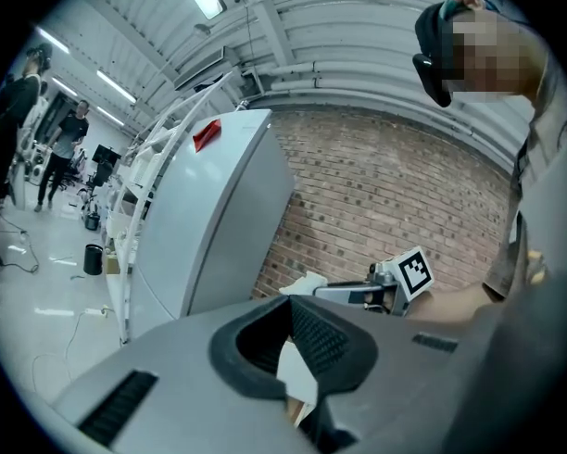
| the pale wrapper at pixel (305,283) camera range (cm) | 21 |
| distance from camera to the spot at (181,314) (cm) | 37 |
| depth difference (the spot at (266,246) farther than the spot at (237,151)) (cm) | 41 |
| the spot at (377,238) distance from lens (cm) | 76 |
